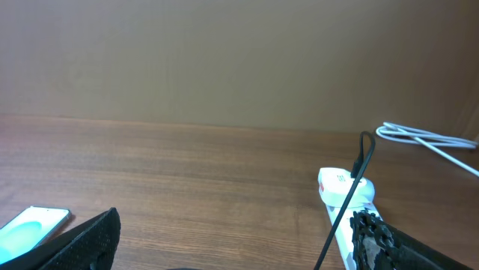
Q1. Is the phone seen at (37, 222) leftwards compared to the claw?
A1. yes

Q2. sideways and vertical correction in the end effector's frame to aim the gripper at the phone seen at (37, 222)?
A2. 26.8 cm to the left and 17.0 cm down

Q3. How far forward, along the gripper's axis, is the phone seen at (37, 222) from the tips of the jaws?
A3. 17.0 cm

